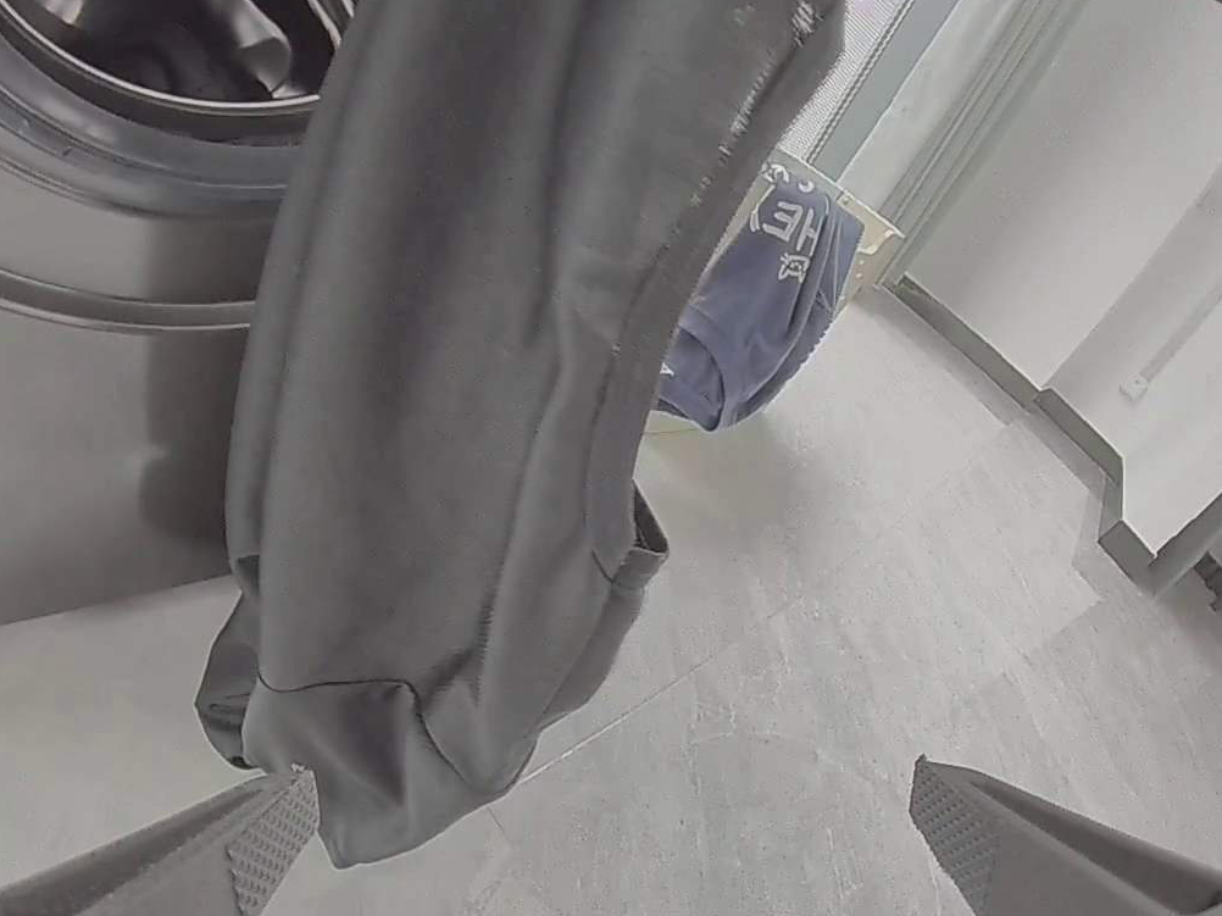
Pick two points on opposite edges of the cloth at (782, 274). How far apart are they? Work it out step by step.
Actual span ~ 27.1 cm
Edge pixels: (696, 423), (829, 194)
Apparent span = sqrt((829 - 696)**2 + (423 - 194)**2) = 265 px
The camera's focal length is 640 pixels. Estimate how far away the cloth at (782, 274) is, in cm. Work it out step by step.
Depth = focal length * actual span / apparent span = 640 * 27.1 / 265 = 65.4 cm
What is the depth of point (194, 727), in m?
0.346
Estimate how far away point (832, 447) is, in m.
1.092
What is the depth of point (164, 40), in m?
0.322
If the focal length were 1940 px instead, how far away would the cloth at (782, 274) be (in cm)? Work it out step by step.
Depth = focal length * actual span / apparent span = 1940 * 27.1 / 265 = 198.4 cm
